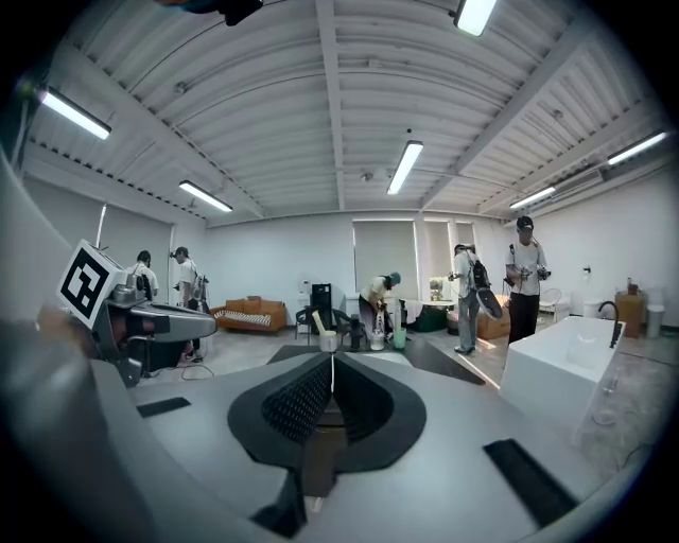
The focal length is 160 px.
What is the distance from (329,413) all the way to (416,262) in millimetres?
3790

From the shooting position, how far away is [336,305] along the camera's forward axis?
351.0cm

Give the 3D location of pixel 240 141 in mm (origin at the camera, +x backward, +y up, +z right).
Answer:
(-1472, 1637, -1205)

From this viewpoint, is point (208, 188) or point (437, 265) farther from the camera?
point (437, 265)

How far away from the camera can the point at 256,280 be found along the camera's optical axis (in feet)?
11.685

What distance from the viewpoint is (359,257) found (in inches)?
143.46

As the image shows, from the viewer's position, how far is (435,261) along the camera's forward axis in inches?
140.00

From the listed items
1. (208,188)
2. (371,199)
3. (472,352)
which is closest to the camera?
(472,352)

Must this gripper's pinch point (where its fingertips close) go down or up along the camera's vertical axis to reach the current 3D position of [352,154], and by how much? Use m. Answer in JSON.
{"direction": "up", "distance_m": 1.722}

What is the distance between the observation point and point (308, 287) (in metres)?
3.279

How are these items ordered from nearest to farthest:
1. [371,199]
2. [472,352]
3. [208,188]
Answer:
[472,352]
[208,188]
[371,199]

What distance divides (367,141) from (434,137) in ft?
2.881

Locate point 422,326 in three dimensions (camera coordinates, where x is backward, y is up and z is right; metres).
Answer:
(-2.848, -1.030, 1.664)

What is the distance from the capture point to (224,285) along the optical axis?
3.568 m

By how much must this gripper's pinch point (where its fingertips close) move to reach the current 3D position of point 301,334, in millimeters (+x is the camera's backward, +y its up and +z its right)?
(-3018, -1195, -724)

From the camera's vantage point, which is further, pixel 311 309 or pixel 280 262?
pixel 280 262

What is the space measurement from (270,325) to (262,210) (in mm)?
2520

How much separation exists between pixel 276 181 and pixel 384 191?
2069 mm

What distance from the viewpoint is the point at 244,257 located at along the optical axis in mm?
3592

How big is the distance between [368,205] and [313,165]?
1.597 m

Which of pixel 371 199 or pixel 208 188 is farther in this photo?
pixel 371 199

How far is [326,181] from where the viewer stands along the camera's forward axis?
2.610 meters

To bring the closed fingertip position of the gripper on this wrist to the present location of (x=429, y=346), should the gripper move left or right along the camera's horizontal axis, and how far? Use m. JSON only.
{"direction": "right", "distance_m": 0.490}

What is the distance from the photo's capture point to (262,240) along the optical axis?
360.5cm

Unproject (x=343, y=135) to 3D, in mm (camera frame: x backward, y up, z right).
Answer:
(-1596, 1682, 67)

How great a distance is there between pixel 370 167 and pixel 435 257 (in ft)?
8.742

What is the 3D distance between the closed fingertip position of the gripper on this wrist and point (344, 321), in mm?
2374
